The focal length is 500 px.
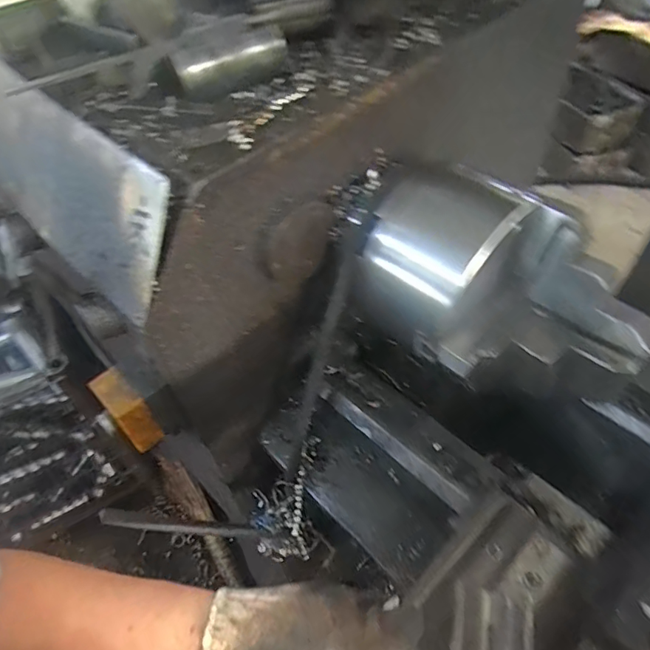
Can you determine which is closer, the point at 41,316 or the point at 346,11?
the point at 346,11

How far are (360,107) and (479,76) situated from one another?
0.680 ft

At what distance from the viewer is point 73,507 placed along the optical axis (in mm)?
1221

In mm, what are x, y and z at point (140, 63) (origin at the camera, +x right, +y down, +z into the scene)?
(-176, -251, 475)

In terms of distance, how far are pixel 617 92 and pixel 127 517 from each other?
2212mm

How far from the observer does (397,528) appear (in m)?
0.588

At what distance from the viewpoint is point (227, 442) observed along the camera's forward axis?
660 mm

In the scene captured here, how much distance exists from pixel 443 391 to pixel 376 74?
1.434 feet

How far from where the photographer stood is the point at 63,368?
94.8cm

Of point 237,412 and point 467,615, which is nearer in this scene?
point 467,615

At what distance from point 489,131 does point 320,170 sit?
28.8 cm

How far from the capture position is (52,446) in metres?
1.070

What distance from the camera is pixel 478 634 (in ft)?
1.369

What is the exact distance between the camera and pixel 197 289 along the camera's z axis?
476mm

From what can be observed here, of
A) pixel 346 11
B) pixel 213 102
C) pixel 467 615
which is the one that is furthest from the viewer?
pixel 346 11

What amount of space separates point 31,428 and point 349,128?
0.907 meters

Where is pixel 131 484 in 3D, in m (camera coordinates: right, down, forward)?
(-0.502, 0.415, 1.291)

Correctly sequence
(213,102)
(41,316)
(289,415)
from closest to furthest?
(213,102)
(289,415)
(41,316)

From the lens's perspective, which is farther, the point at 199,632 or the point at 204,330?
the point at 204,330

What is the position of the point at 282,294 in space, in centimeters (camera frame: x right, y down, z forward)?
(-4.8, -3.4, 55.8)

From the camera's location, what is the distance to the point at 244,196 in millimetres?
460

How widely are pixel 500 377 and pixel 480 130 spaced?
0.342m

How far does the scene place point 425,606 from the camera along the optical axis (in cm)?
46.0
